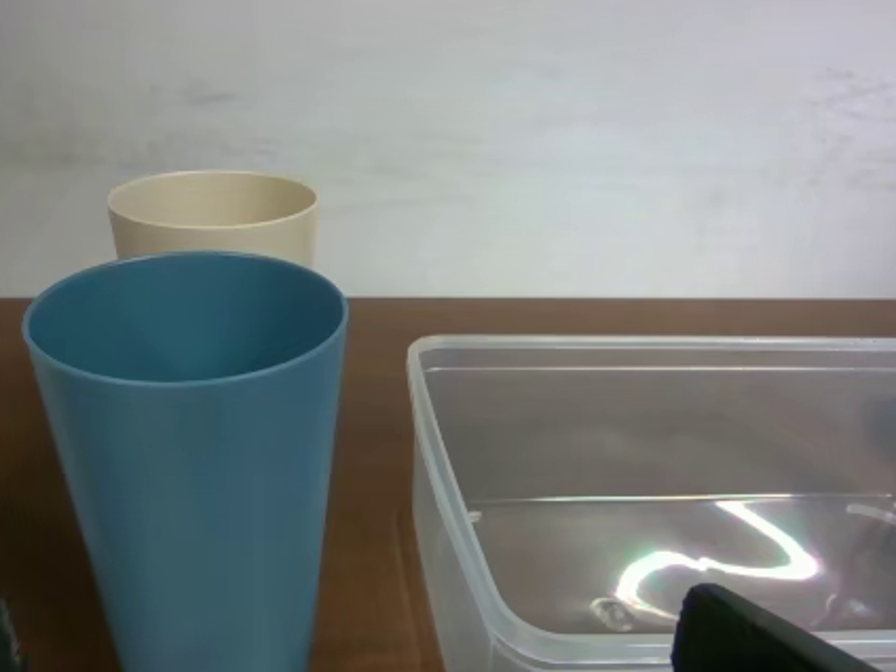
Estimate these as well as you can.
With respect to the container at x=778, y=468, where is the blue cup at x=187, y=341 in depth from the camera: farther or closer? Answer: closer
Tell me whether the container at x=778, y=468 is left or right of the blue cup at x=187, y=341 in the image. Answer: right
Which way in the image, up or down, should the robot move the container at x=778, y=468 to put it at the blue cup at x=187, y=341? Answer: up
